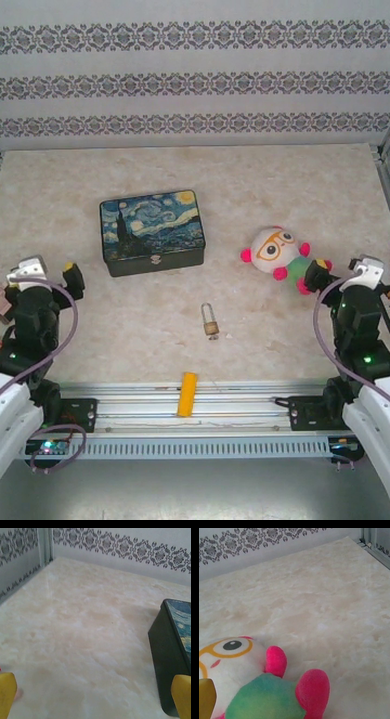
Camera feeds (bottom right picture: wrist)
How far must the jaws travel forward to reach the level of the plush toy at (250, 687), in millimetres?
76 millimetres.
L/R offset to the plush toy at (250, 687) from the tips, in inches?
Left 2.4 inches.
